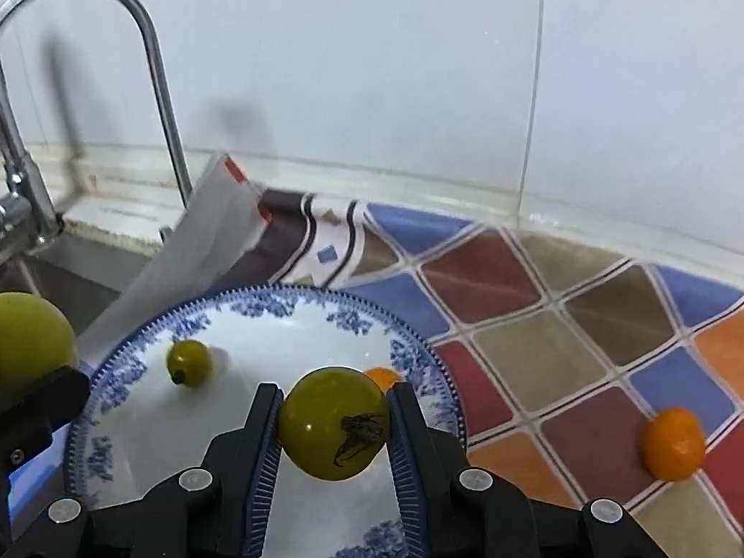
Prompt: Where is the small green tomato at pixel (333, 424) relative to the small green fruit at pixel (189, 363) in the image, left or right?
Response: Right.

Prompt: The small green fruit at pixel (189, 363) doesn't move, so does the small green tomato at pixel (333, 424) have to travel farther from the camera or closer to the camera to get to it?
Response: Farther.

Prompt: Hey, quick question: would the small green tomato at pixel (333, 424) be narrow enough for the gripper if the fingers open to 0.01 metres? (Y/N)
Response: N.

